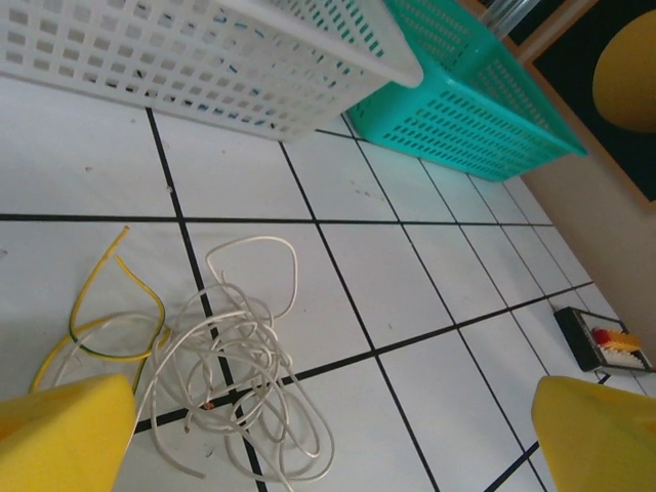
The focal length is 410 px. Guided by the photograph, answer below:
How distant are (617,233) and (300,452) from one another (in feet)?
2.114

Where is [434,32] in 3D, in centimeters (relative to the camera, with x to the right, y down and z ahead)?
(15.2, -30.4, 56.6)

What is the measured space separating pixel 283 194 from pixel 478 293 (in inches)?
8.11

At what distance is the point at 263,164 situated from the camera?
0.960 feet

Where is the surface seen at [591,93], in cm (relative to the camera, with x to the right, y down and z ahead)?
(42.8, -24.9, 64.5)

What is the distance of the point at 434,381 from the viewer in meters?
0.273

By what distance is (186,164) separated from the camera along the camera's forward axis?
9.78 inches

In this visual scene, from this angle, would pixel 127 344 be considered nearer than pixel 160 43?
Yes

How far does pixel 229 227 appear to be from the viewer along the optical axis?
0.242 meters

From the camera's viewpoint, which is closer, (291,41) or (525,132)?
(291,41)

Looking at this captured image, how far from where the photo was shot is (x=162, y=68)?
0.706 feet

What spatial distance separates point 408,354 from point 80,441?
224mm

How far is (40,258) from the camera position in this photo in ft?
0.561

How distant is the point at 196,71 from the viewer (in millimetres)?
221

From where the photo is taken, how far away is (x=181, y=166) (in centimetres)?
24.6

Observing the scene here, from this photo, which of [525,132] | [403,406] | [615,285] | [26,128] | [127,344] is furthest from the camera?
[615,285]

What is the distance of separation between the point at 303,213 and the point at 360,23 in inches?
6.11

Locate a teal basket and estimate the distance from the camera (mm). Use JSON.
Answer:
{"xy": [482, 123], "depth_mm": 399}

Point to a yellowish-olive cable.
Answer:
(99,322)
